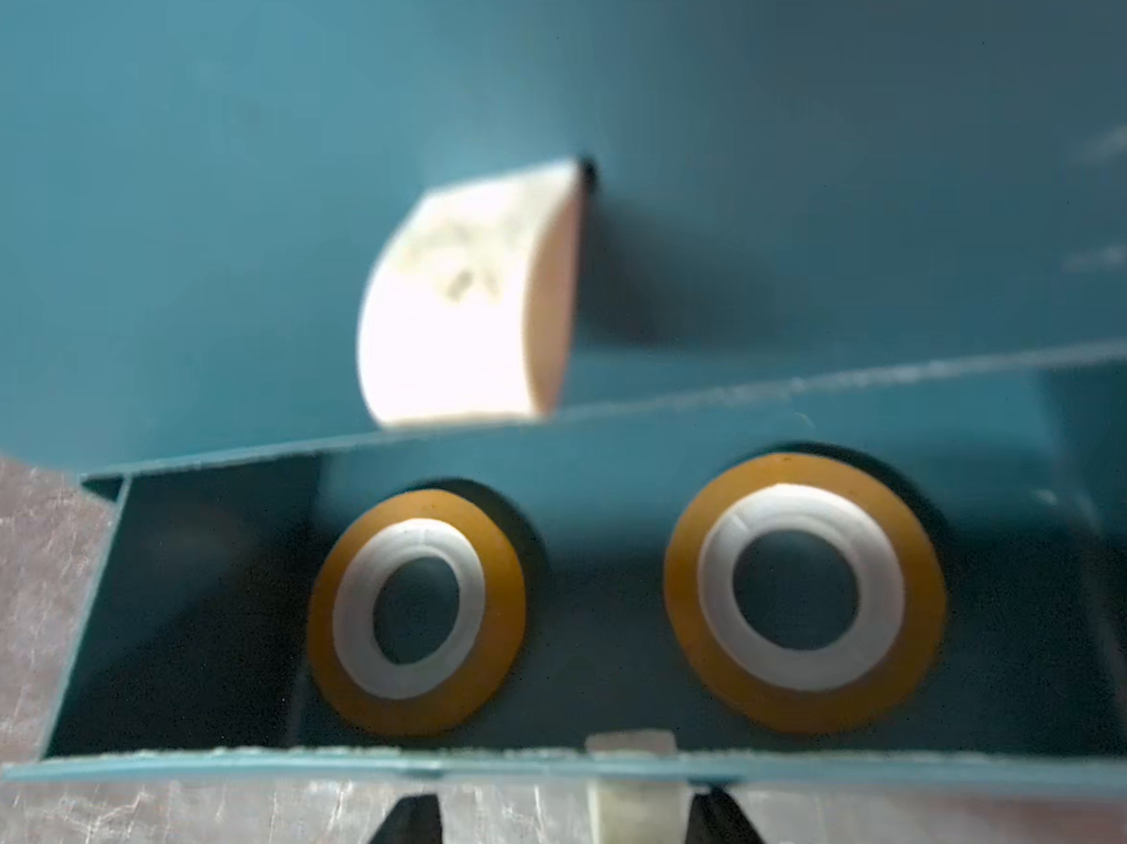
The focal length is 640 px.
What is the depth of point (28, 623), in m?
0.294
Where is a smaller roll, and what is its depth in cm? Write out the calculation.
Location: (403, 700)
Edges: (329, 702), (501, 530)
Span in the image = √((501 − 329)² + (702 − 530)²) = 243 px
Real span ≈ 5.4 cm
Distance from the camera = focal length × real span / span in the image = 640 × 5.4 / 243 = 14.2 cm
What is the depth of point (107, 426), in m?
0.090
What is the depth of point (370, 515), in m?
0.159
